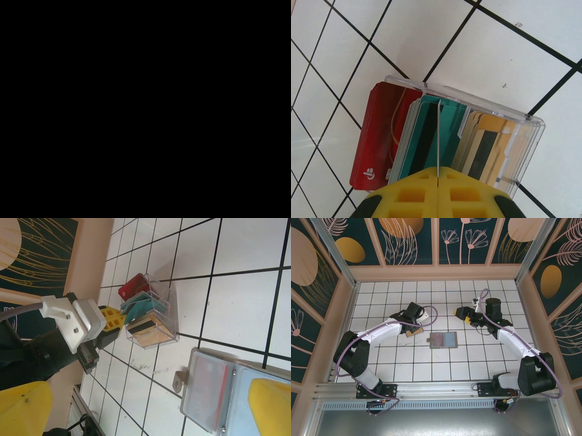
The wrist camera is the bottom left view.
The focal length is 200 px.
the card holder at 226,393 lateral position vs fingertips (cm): 10 right
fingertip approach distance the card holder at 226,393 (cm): 11
